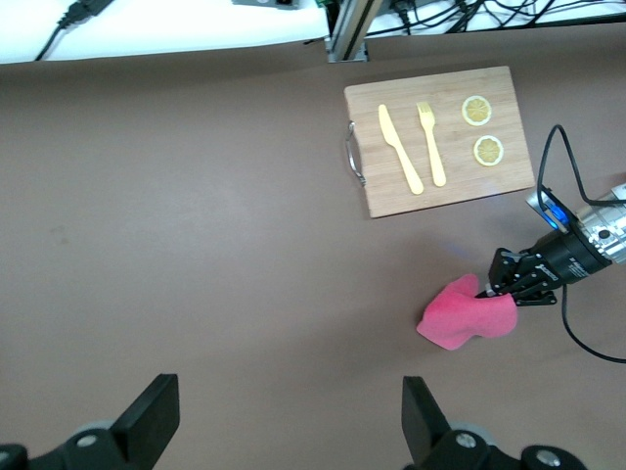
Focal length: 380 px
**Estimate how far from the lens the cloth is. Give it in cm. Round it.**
~58 cm

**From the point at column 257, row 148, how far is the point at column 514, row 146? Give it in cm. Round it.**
~49 cm

